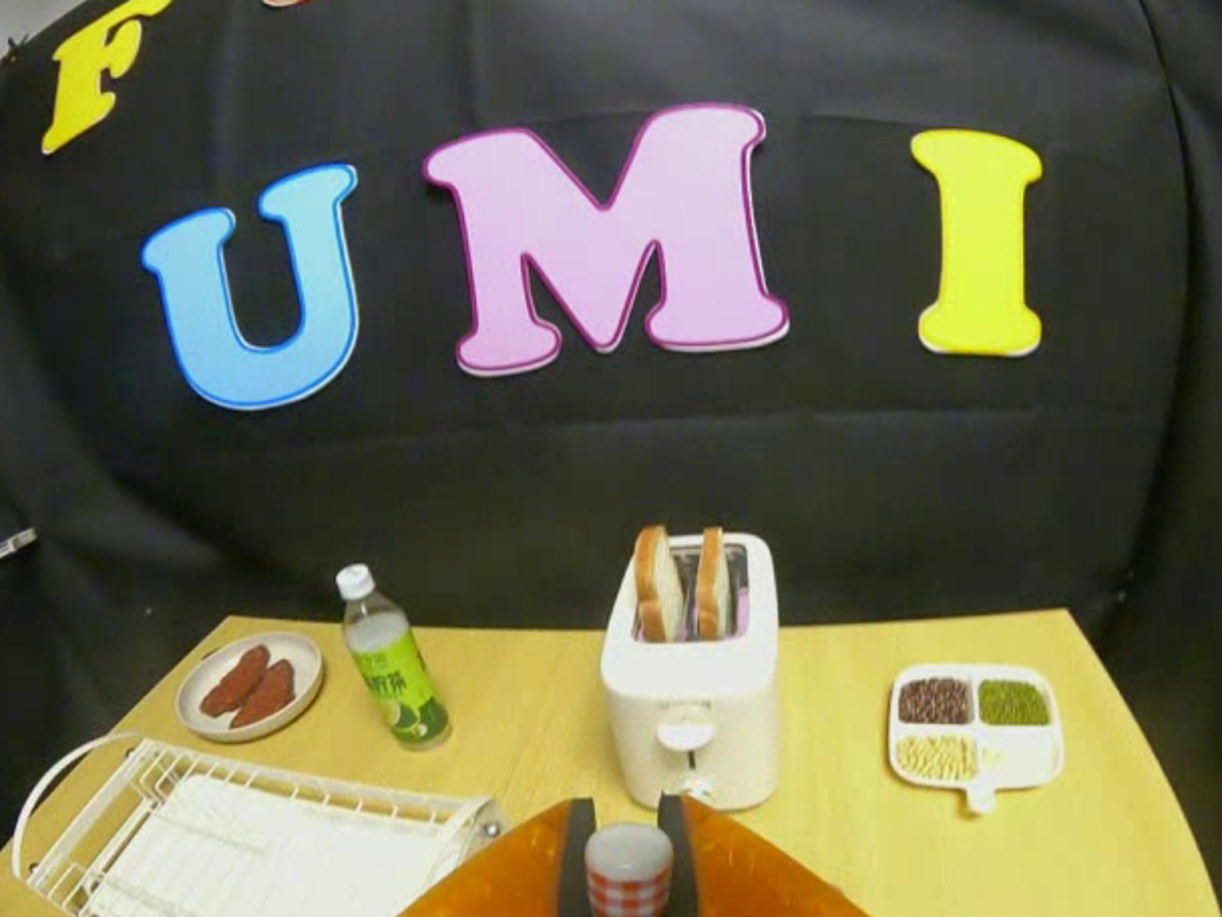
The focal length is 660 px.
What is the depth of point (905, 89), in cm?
49.3
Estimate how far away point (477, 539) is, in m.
0.782
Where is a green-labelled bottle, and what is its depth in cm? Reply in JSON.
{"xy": [372, 620], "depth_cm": 52.1}
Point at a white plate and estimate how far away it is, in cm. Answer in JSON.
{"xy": [292, 646], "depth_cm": 73.2}
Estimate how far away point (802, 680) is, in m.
0.607
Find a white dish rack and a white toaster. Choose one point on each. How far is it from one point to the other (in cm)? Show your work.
White dish rack: at (222, 861), depth ≈ 43.0 cm
White toaster: at (694, 690), depth ≈ 40.8 cm
Offset in the image plane ≈ 46.0 cm
Depth offset = 43.0 - 40.8 = 2.2 cm
Distance = √(offset in the image plane² + depth offset²) = √(46.0² + 2.2²) = 46.1 cm
